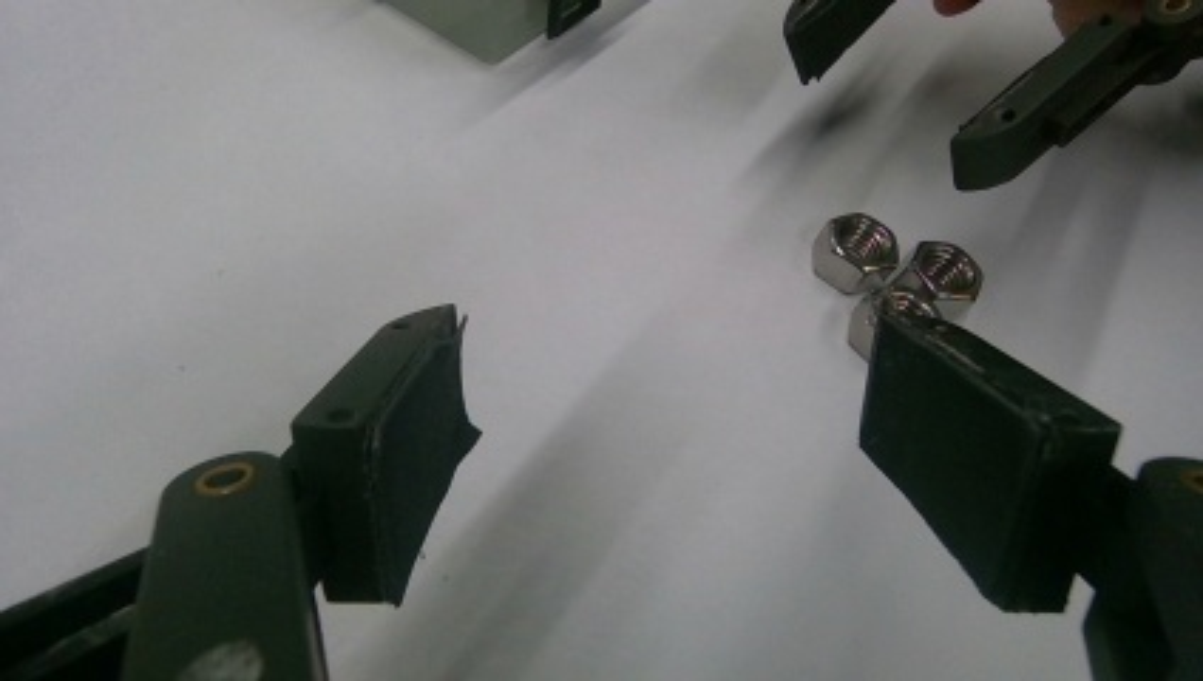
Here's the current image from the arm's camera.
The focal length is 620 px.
Prompt: To grasp the large hex nut at [940, 276], what opening width is needed? Write numbers in words.
Response: Two centimetres

